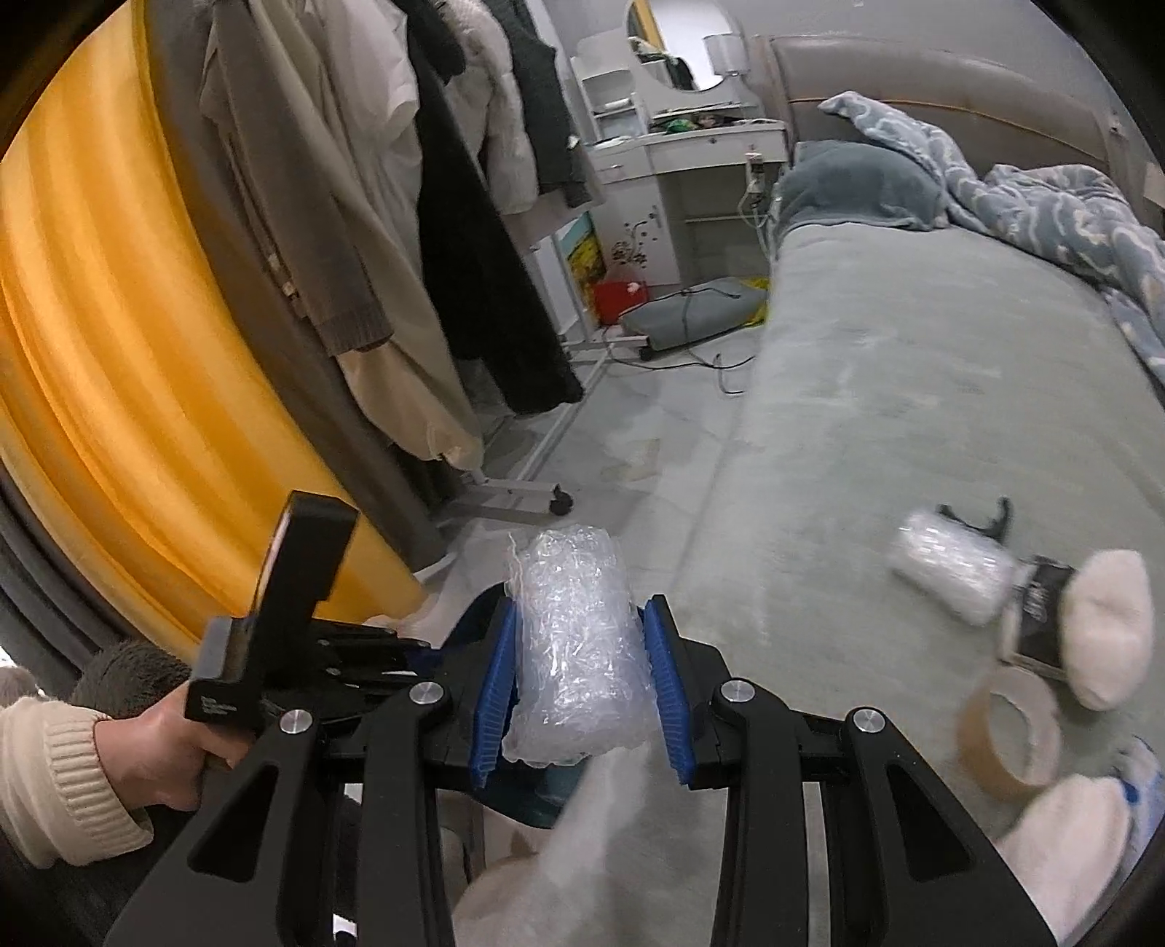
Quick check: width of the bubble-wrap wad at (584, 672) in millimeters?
30

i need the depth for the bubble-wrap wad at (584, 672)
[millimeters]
92

